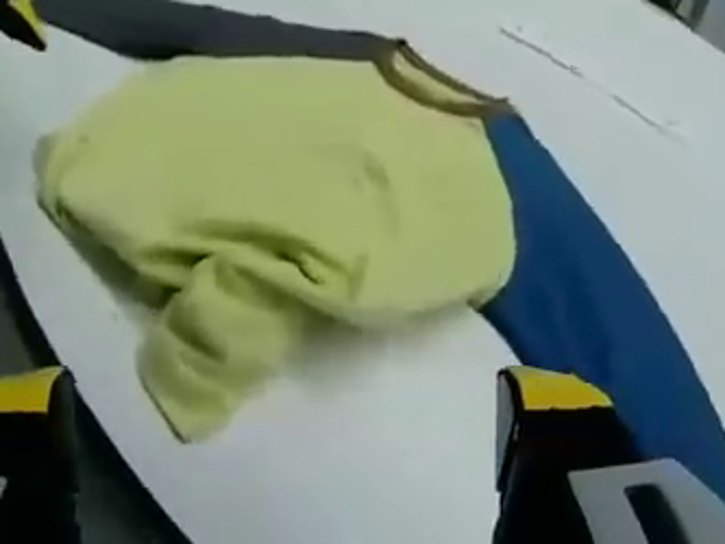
1. How far is the point at 262,471 from me, looking through this camera in centimetres?
about 20.0 centimetres
2. At what distance from the camera does the point at 220,368 appear in centimetres?
about 21.3 centimetres
3. Compare the point at 277,294 with the point at 456,53: which one is closer to the camera?
the point at 277,294
4. If you measured from the camera, would the point at 1,394 or the point at 408,120 be closer?
the point at 1,394
5. The point at 173,22 — depth in centimetres?
about 40.0 centimetres
